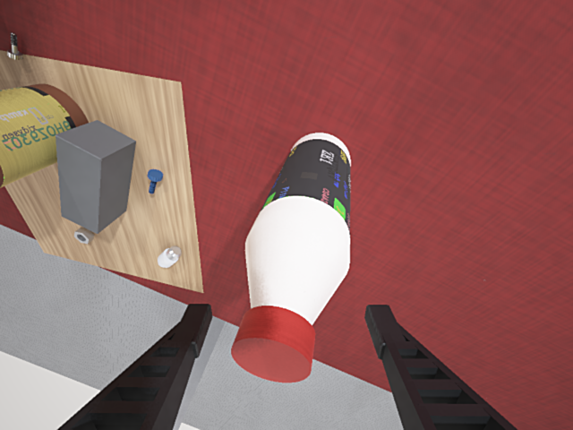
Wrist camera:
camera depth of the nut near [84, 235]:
34.9 centimetres
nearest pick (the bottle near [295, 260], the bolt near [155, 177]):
the bottle
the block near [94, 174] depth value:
23.6 centimetres
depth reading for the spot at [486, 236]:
24.5 centimetres
